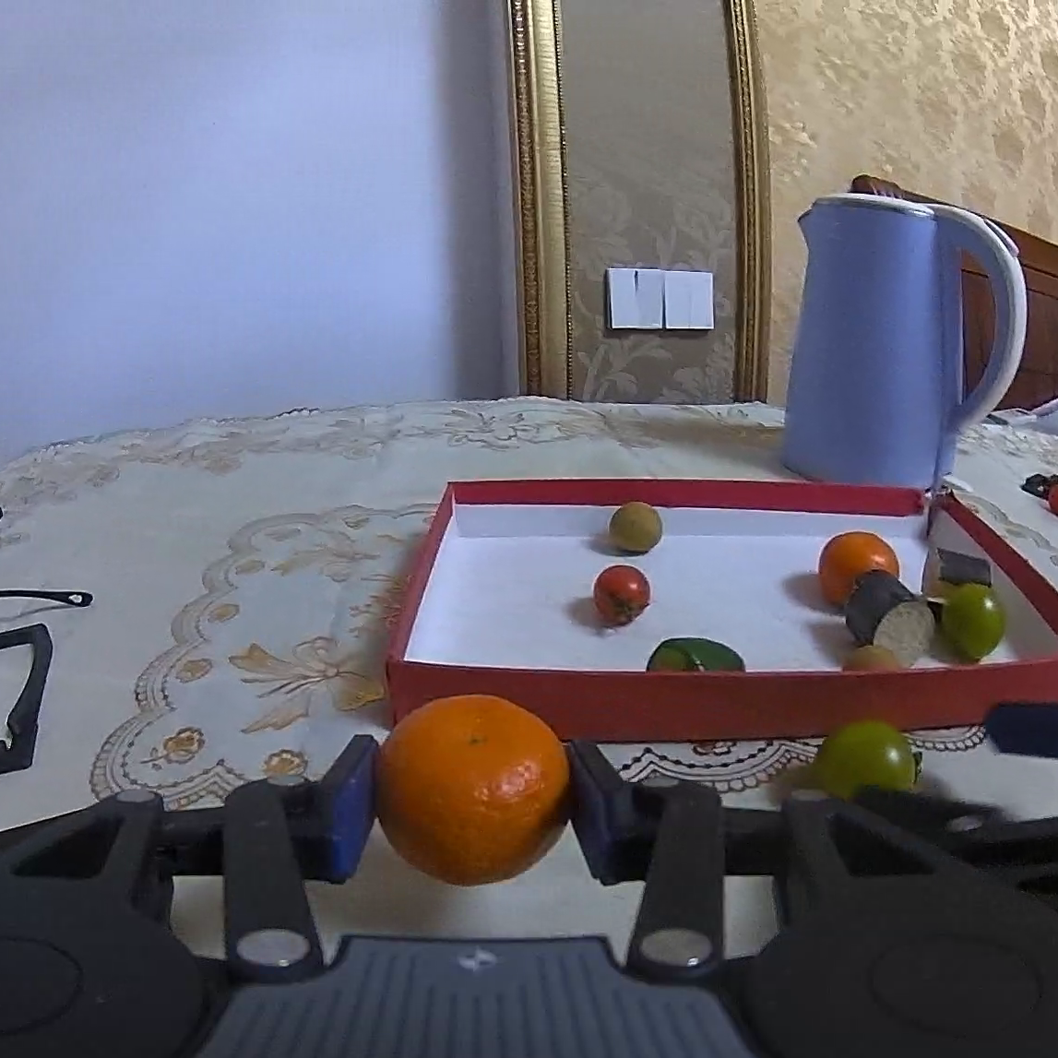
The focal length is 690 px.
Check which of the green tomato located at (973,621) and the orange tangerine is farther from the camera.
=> The green tomato
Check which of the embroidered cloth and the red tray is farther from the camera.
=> The embroidered cloth
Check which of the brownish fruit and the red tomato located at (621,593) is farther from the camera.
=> The brownish fruit
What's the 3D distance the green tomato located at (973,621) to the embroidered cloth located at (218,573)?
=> 40.4 cm
